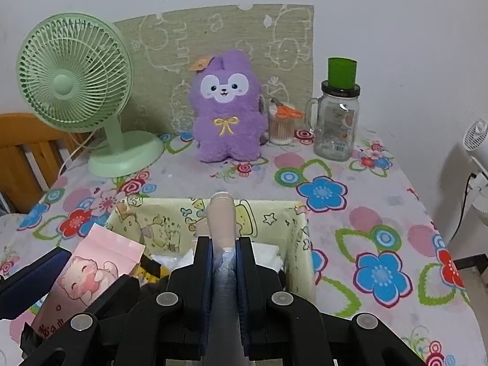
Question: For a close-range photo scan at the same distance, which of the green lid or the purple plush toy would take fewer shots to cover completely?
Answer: the green lid

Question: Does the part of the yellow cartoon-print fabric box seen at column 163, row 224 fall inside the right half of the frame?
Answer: no

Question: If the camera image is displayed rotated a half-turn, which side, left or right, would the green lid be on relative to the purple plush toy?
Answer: left

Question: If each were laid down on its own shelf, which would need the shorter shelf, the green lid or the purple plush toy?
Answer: the green lid

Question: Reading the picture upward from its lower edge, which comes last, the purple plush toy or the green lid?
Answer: the green lid

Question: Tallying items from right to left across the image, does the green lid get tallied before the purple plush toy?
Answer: yes

